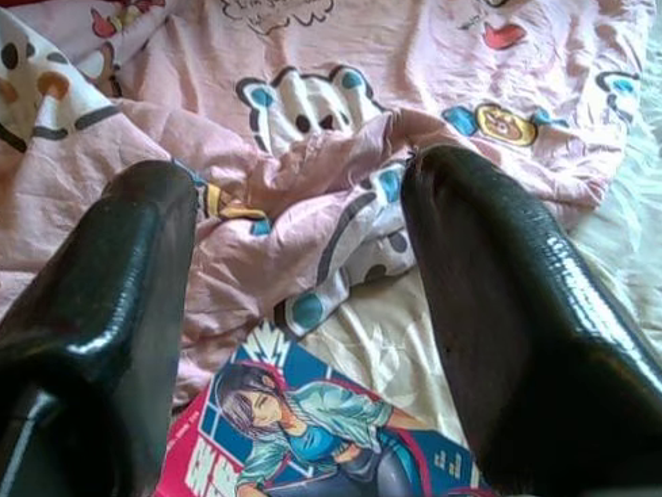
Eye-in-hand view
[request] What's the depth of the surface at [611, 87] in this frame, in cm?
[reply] ~71.4 centimetres
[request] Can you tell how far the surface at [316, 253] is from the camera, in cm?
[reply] ~42.5 centimetres
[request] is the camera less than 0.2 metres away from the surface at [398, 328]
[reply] no
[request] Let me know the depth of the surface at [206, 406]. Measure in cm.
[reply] ~37.4 centimetres
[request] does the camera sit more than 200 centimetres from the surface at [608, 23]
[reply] no
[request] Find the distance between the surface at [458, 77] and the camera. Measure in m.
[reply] ~0.700 metres
